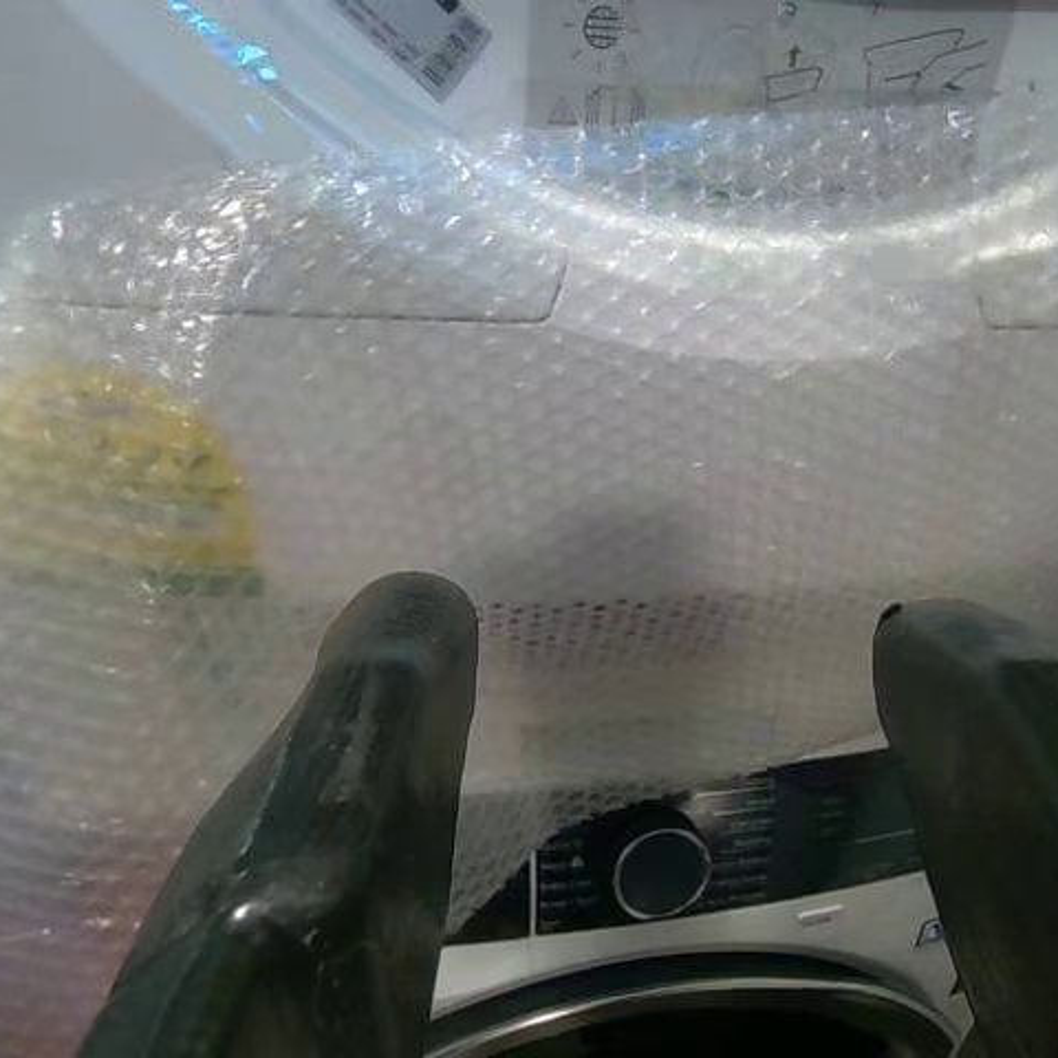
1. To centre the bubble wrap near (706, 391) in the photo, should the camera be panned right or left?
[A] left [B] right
B
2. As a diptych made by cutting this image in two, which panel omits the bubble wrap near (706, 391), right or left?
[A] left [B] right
A
